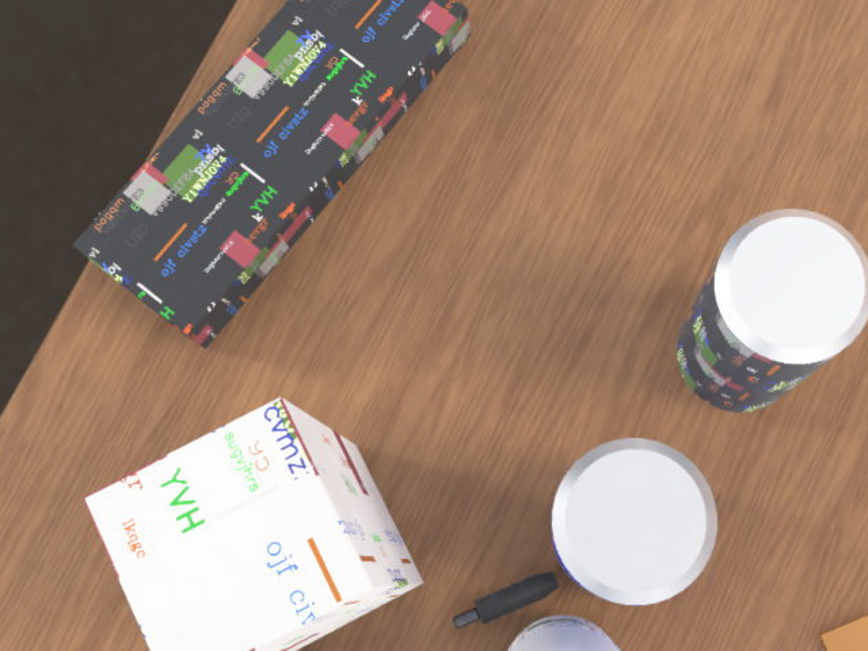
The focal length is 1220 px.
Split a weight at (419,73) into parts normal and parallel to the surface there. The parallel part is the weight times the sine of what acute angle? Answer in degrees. 89°
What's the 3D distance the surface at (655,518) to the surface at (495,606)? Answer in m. 0.14 m
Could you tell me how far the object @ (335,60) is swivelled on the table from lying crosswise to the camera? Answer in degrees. 51°
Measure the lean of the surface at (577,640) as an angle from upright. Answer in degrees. 21°
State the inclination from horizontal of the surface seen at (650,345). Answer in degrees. 0°
